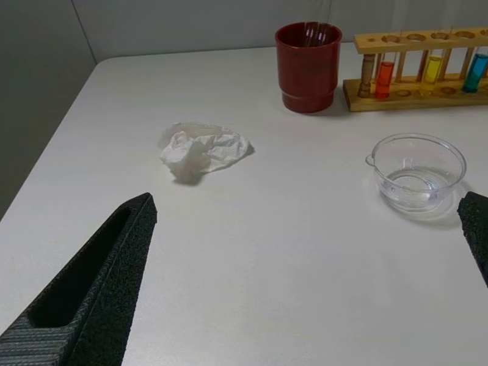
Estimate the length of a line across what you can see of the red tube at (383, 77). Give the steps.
Physical size ≈ 4.4 cm
Endpoints: (380, 97), (387, 61)
Apparent size = √((387 − 380)² + (97 − 61)²) = 37 px
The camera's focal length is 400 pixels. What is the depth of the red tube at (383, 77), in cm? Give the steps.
Distance from the camera = focal length × physical size / apparent size = 400 × 4.4 / 37 = 47.6 cm
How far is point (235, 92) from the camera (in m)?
0.55
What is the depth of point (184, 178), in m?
0.43
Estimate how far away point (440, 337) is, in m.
0.29
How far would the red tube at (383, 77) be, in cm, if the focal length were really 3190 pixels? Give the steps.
Distance from the camera = focal length × physical size / apparent size = 3190 × 4.4 / 37 = 379.4 cm
